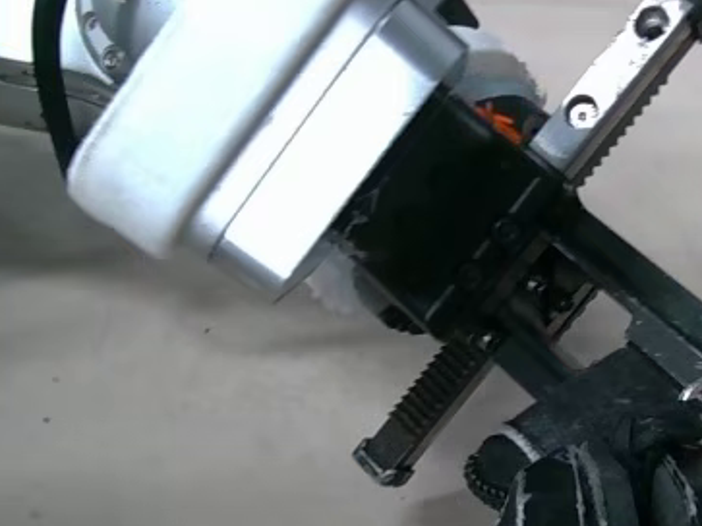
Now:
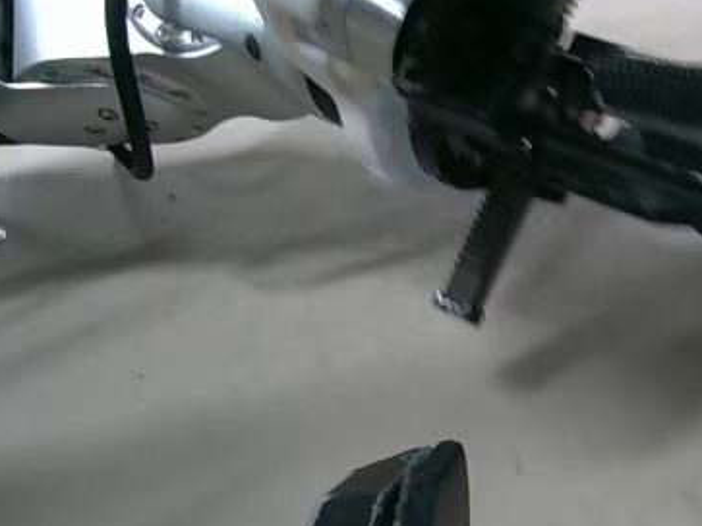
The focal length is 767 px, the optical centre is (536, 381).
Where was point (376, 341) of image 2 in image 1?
[328, 433]
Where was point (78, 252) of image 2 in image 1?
[11, 242]
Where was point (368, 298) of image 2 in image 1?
[330, 377]
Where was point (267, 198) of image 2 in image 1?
hidden
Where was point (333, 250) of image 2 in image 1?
[303, 307]
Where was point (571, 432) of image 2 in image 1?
out of view
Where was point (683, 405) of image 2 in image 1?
out of view
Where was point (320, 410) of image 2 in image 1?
[247, 509]
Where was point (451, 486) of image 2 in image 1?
on the gripper
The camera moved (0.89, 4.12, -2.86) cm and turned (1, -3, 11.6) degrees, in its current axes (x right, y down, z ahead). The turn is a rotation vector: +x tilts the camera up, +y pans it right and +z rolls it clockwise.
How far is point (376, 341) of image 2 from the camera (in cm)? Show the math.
Same point in image 1: (328, 433)
Lens distortion: small
Without the rotation = (328, 433) rotated by (-1, 3, -11.6) degrees = (386, 482)
Shift in y = 482 - 341 = 141 px
Pixels from centre = 482 - 381 = 101 px
Depth = (focal length * move down - pixels from centre * move ahead) / shift = (767 * 4.12 - 101 * (-2.86)) / 141 = (3160.04 - (-288.86)) / 141 = 3448.9 / 141 = 24.5 cm
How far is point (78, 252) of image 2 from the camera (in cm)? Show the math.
Same point in image 1: (11, 242)
Lens distortion: too large to triangulate
Estimated depth ~ 28.1 cm
